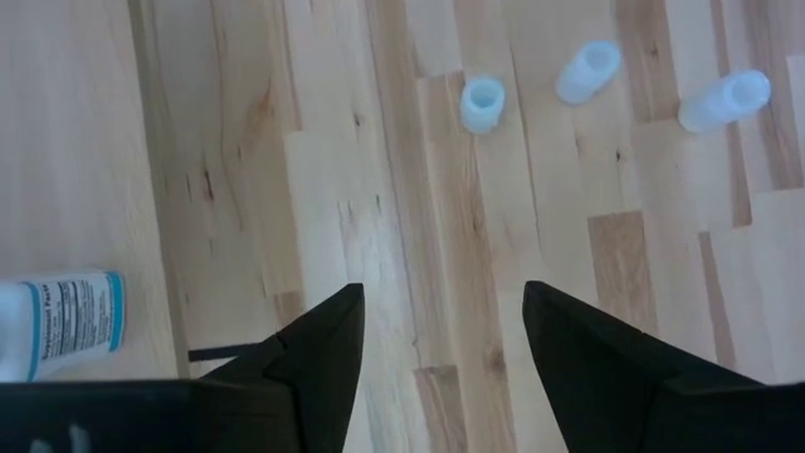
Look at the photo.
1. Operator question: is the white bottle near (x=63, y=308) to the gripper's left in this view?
yep
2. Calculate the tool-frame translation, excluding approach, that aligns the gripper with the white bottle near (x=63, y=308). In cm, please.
left 18.4cm, down 5.1cm
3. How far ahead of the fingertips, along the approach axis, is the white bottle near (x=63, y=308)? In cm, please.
approx. 8.0cm
